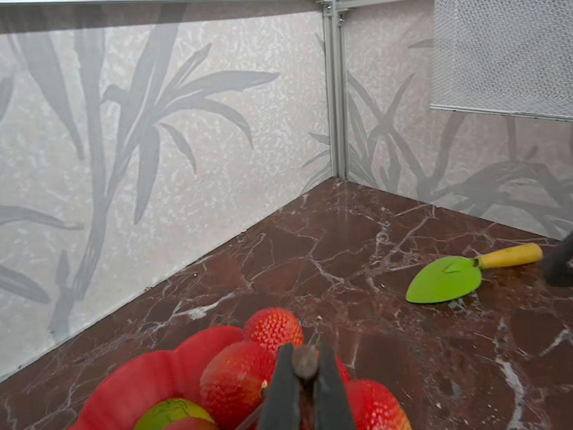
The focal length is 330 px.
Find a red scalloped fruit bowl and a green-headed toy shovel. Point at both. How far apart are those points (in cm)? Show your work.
Red scalloped fruit bowl: pixel (157, 377), depth ~ 32.6 cm
Green-headed toy shovel: pixel (449, 277), depth ~ 43.5 cm
Offset across the image ~ 34.2 cm
Depth offset = 43.5 - 32.6 = 10.9 cm
Straight-line distance = sqrt(offset across the image**2 + depth offset**2) = sqrt(34.2**2 + 10.9**2) = 35.9 cm
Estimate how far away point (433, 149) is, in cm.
67.2
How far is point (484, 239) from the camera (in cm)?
53.7
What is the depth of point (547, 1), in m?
0.414
